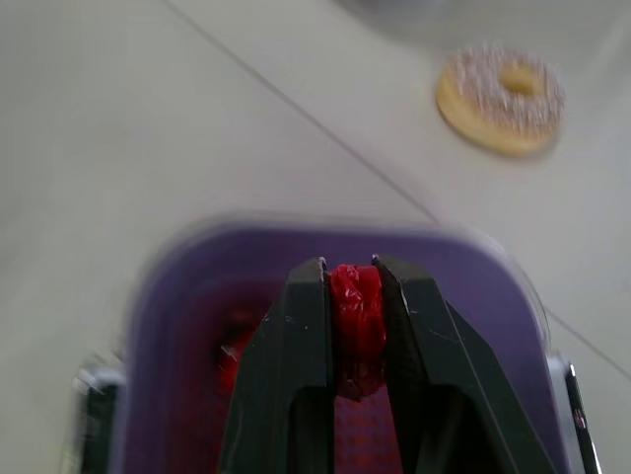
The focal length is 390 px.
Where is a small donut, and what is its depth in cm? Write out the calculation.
Location: (498, 94)
Opposite edges: (482, 145), (520, 52)
Span in pixels = √((520 − 482)² + (145 − 52)²) = 100 px
Physical span ≈ 6.8 cm
Depth = focal length × physical span / span in pixels = 390 × 6.8 / 100 = 26.5 cm
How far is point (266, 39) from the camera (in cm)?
26.0
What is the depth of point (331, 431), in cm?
6.2
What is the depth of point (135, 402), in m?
0.12
